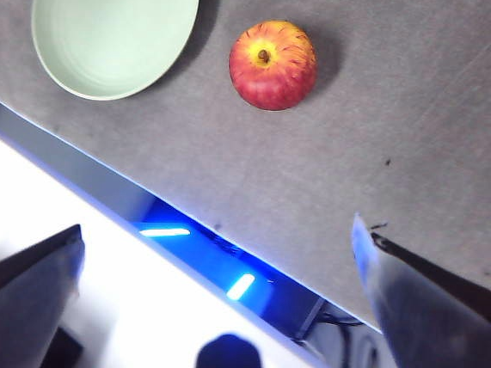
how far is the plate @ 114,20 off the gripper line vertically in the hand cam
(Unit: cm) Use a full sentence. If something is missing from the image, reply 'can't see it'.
Aligning the fingers with the plate @ 114,20, as seen in the wrist camera, takes a vertical move of 6.2 cm up.

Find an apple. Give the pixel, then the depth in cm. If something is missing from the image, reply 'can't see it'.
272,64, 30.4 cm

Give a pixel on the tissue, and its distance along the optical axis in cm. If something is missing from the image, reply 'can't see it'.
can't see it

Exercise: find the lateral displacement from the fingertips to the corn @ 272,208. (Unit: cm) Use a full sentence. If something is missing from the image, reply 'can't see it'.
can't see it

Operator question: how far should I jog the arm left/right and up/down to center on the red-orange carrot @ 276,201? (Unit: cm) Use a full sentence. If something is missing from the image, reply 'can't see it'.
can't see it

